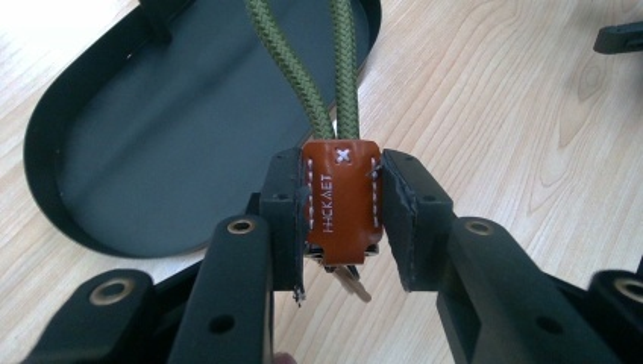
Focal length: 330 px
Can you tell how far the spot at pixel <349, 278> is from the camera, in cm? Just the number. 11.3
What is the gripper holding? A leather tag on a cord
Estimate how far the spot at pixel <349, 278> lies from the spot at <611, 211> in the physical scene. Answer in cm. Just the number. 29.6
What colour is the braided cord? Olive green
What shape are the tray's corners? The tray's corners are rounded.
